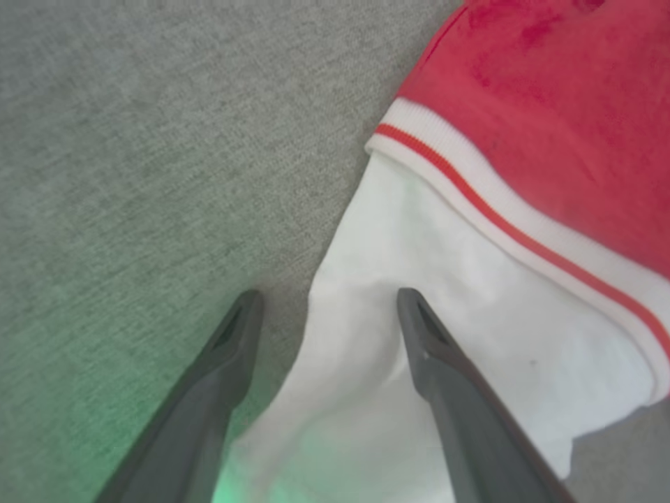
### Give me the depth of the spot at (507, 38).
12.5 cm.

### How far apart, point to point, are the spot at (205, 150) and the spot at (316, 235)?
4.1 cm.

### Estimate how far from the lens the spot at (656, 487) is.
17.2 cm.

